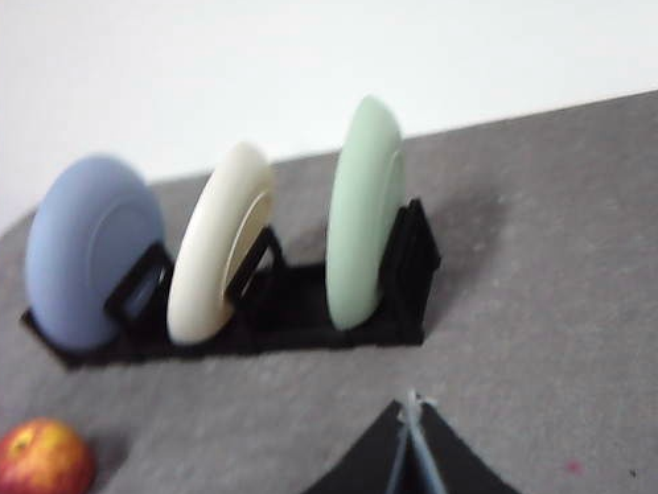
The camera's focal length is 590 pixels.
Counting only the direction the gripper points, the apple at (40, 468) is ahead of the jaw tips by 26.0 cm.
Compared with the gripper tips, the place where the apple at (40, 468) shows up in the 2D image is lower.
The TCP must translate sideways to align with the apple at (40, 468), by 28.3 cm to the left.
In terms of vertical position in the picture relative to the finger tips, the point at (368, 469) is further down.
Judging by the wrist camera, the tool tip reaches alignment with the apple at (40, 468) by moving down.
